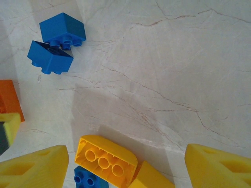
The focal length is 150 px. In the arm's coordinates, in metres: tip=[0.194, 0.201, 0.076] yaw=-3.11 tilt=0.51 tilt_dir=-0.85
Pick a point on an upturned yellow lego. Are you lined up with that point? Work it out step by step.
Upturned yellow lego: at (105, 161)
Going straight down, the gripper lands at: (148, 124)
Offset right in the picture ≈ -0.041 m
Offset up in the picture ≈ -0.037 m
Picture right, in the arm's axes = (cos(yaw), sin(yaw)) = (cos(-3.11), sin(-3.11)) = (-1.000, -0.032)
Picture up, in the arm's axes = (-sin(yaw), cos(yaw)) = (0.032, -1.000)
Move = offset right * picture right + offset up * picture up = -0.041 * (-1.000, -0.032) + (-0.037) * (0.032, -1.000) = (0.040, 0.038) m
New position = tip + move = (0.194, 0.201) + (0.040, 0.038) = (0.234, 0.239) m
Distance to move = sqrt(0.040^2 + 0.038^2) = 0.055 m
Lined up (within 0.02 m)? 0.055 >= 0.02, so no
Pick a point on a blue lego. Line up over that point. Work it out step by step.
Blue lego: at (88, 179)
Going straight down, the gripper lands at: (148, 124)
Offset right in the picture ≈ -0.060 m
Offset up in the picture ≈ -0.058 m
Picture right, in the arm's axes = (cos(yaw), sin(yaw)) = (cos(-3.11), sin(-3.11)) = (-1.000, -0.032)
Picture up, in the arm's axes = (-sin(yaw), cos(yaw)) = (0.032, -1.000)
Move = offset right * picture right + offset up * picture up = -0.060 * (-1.000, -0.032) + (-0.058) * (0.032, -1.000) = (0.058, 0.060) m
New position = tip + move = (0.194, 0.201) + (0.058, 0.060) = (0.252, 0.261) m
Distance to move = sqrt(0.058^2 + 0.060^2) = 0.083 m
Lined up to begin with (within 0.02 m)? 0.083 >= 0.02, so no
